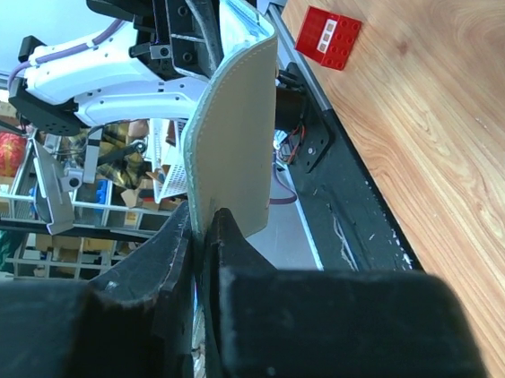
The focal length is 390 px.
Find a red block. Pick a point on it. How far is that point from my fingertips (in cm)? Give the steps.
Where the fingertips would meet: pixel (205, 211), depth ≈ 14.9 cm
Red block: pixel (329, 32), depth ≈ 47.8 cm
Forward = object depth - fingertip depth = 47.8 - 14.9 = 32.9 cm
Right of the fingertips ≈ 14.1 cm
Down from the fingertips ≈ -18.2 cm
Straight-line distance = sqrt(forward^2 + right^2 + down^2) = sqrt(32.9^2 + 14.1^2 + (-18.2)^2) = 40.2 cm
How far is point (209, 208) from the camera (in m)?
0.124
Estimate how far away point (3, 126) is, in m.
0.772
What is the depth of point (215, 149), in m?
0.122
